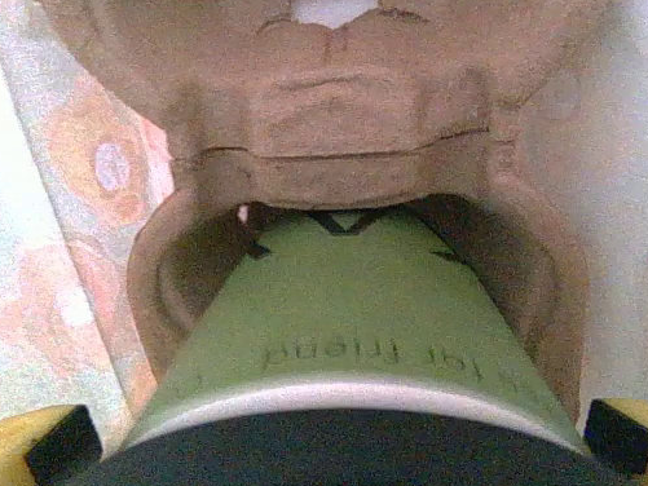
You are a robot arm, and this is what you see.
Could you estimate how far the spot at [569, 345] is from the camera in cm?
around 12.6 cm
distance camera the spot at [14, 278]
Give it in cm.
around 18.4 cm
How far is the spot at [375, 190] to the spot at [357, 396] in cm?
around 6.1 cm
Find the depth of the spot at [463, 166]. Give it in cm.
around 11.4 cm
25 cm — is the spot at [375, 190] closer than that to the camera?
yes
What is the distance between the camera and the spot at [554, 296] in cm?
around 12.2 cm
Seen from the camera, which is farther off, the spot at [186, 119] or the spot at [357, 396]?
the spot at [186, 119]
